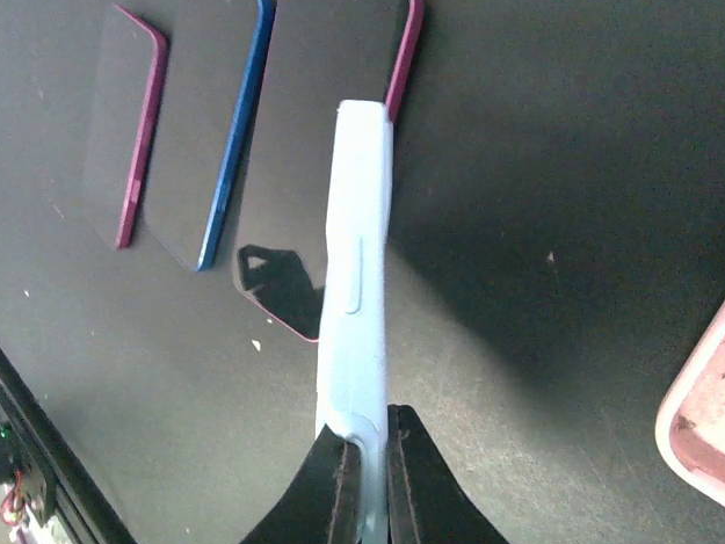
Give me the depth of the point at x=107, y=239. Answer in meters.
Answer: 0.318 meters
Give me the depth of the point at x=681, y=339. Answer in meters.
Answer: 0.123 meters
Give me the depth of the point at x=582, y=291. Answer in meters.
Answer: 0.137 meters
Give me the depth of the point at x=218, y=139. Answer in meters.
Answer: 0.226 meters
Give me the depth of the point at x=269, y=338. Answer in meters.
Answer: 0.229 meters
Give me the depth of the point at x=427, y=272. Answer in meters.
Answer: 0.170 meters
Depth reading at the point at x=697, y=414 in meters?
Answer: 0.119 meters
